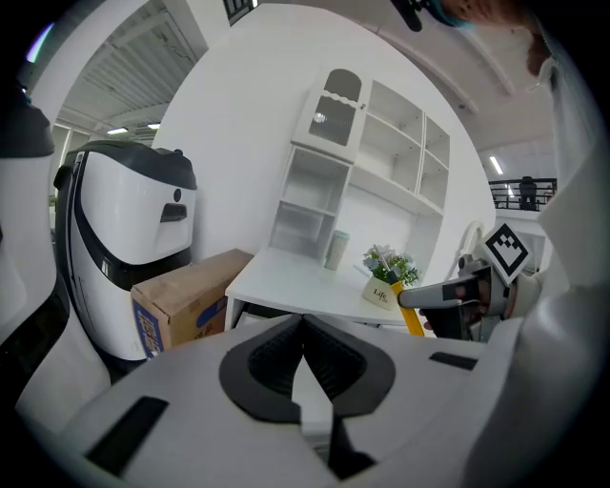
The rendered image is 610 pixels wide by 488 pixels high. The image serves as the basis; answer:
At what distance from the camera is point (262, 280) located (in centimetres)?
37.0

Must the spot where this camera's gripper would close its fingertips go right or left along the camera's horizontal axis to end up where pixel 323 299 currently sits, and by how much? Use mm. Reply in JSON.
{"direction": "right", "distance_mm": 47}

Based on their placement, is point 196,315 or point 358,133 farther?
point 358,133

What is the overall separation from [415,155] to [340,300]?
934 mm

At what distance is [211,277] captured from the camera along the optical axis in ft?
1.404

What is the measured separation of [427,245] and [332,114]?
3.124ft

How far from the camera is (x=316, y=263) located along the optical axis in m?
0.702

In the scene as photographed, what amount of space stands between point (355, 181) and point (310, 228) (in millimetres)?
391

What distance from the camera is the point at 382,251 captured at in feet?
1.431

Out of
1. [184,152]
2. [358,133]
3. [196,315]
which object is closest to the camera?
[196,315]

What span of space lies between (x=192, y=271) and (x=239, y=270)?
0.191m

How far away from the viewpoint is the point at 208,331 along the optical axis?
39.2 cm

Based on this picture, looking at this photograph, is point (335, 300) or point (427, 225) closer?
point (335, 300)

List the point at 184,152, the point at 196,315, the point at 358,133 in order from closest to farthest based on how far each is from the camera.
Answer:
the point at 196,315 < the point at 358,133 < the point at 184,152

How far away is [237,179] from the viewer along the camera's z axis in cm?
77.2

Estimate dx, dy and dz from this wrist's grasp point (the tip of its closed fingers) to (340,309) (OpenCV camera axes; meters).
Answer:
(0.087, 0.109, 0.226)

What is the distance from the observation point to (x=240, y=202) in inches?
31.46

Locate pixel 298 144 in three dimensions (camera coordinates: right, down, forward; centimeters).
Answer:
(-1.7, -43.6, 55.0)

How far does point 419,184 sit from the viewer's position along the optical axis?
637 mm

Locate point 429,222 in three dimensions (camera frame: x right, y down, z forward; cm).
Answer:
(86.3, -15.1, 78.9)

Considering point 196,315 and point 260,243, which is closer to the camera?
point 196,315

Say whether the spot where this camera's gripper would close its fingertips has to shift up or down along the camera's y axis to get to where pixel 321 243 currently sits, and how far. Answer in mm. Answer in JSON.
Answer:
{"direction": "up", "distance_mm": 59}

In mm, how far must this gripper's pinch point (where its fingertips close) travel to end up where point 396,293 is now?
145

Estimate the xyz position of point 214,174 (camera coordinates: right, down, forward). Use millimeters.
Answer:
(-541, -431, 755)

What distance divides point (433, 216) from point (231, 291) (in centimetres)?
117.1

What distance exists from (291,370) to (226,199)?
91.5cm

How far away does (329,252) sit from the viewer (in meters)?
0.680
